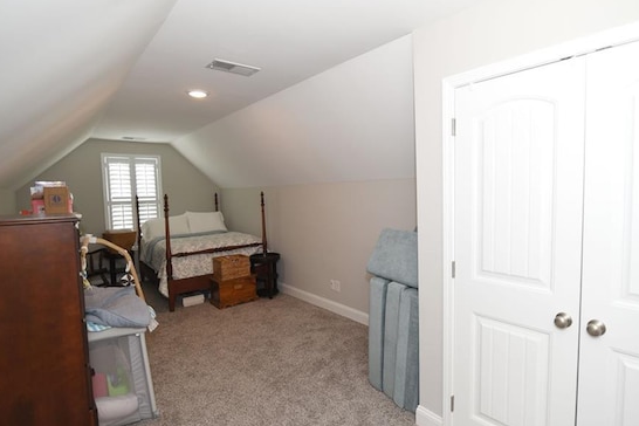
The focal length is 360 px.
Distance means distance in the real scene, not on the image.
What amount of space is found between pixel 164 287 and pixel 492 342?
12.6ft

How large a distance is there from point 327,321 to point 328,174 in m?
1.61

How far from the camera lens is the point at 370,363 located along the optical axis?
8.50 feet

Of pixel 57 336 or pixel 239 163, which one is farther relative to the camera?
pixel 239 163

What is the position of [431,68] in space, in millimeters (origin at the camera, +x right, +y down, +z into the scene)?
(613, -789, 1912)

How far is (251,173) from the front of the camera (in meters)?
5.37

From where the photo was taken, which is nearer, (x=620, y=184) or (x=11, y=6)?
(x=11, y=6)

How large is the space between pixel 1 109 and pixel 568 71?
2.56 meters

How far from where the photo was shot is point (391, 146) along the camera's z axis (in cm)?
305

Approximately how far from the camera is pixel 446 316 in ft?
6.40

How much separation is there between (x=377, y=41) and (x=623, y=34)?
1317 mm

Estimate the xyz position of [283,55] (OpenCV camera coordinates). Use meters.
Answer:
(-0.24, -1.09, 2.49)

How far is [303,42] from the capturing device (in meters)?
2.28

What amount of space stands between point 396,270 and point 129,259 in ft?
5.95

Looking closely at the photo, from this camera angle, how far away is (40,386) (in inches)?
67.9

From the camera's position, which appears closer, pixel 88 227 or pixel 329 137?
pixel 329 137

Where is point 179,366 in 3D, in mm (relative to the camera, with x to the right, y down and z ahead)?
(-1135, 1258, 3022)

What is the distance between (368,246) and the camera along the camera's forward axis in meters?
3.72

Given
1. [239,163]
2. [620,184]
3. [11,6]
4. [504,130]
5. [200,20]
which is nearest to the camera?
[11,6]

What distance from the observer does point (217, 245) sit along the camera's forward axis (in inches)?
192

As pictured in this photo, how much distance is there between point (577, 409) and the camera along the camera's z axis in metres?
1.50

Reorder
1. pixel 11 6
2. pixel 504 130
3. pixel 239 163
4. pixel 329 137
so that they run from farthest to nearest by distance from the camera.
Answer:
pixel 239 163
pixel 329 137
pixel 504 130
pixel 11 6

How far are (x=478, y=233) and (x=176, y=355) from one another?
2.76 metres
